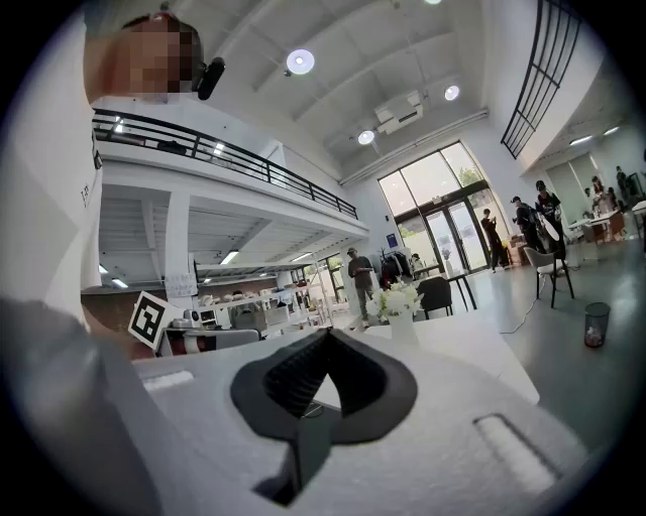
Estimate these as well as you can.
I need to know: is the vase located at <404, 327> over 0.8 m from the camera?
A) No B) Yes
A
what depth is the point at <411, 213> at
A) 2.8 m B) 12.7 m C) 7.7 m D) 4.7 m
D
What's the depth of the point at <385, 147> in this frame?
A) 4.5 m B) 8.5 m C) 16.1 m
A
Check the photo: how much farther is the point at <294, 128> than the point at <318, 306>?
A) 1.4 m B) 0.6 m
A
